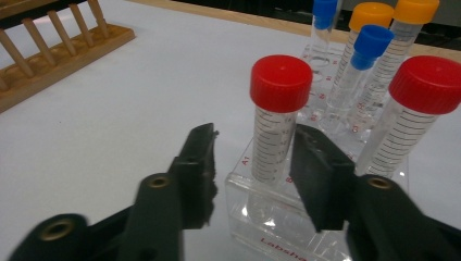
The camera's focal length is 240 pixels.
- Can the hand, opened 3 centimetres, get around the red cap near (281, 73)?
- yep
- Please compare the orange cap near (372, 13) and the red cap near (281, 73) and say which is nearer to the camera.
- Weighing the orange cap near (372, 13) against the red cap near (281, 73) for camera distance, the nearer is the red cap.
